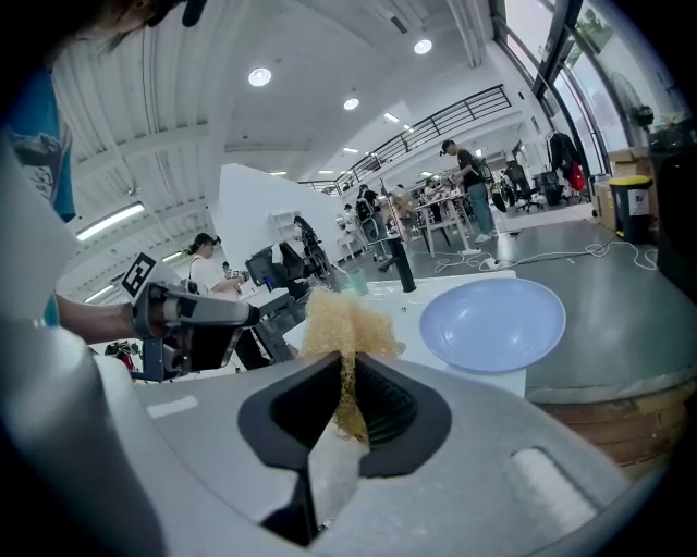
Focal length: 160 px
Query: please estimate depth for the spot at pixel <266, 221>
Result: 3.62 metres.
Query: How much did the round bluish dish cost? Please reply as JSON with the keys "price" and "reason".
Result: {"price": null, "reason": "The photo doesn't show what the dish cost."}
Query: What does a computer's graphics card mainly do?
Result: Renders images for display
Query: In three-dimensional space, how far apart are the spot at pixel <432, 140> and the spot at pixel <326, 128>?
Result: 4.06 metres.
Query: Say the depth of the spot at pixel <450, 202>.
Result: 1.72 metres.
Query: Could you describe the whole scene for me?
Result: This is a wide fisheye view of a bright, white-walled workspace, with a dark-jawed gripper holding a yellowish, porous item in the foreground. A round bluish dish sits on a white table nearby, and another gripper-like device is near a person's arm on the left. Several people are standing or working at tables in the background, below a balcony with a dark railing.
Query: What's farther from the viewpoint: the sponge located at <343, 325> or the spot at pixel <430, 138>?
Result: The spot at pixel <430, 138>.
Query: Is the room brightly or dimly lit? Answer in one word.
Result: Brightly
